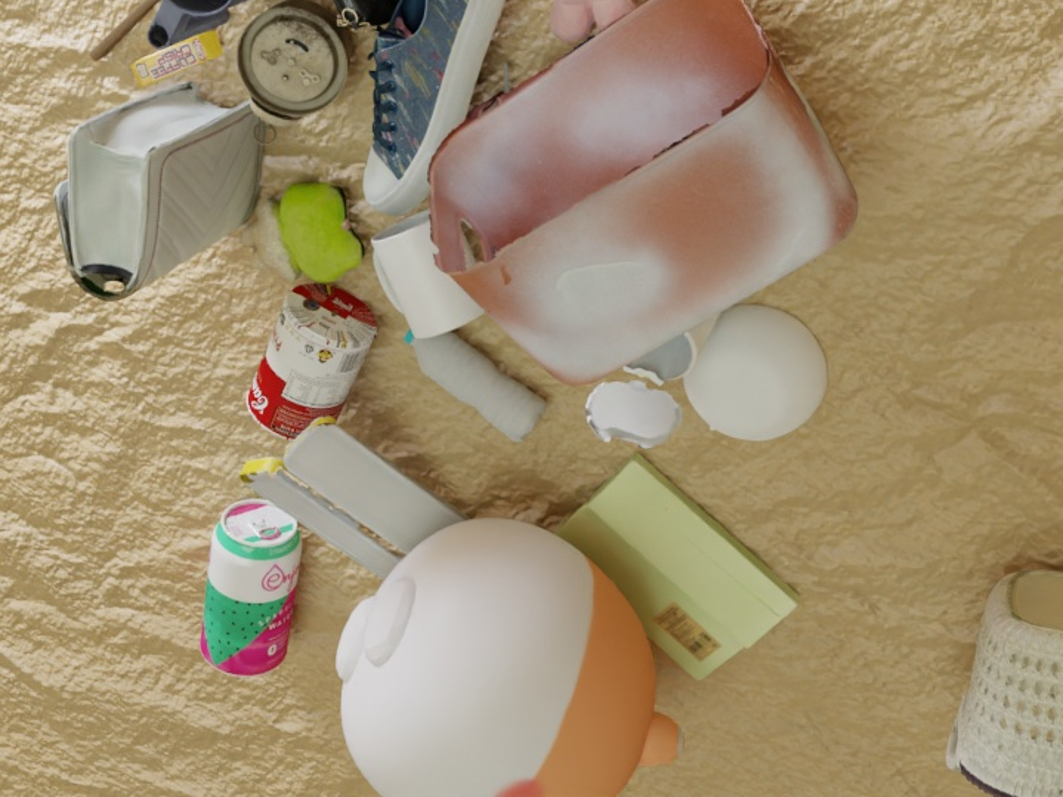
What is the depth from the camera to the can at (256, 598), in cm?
133.9
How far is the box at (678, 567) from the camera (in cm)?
118.2
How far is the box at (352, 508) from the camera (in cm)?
123.6
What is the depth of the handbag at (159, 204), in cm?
114.6
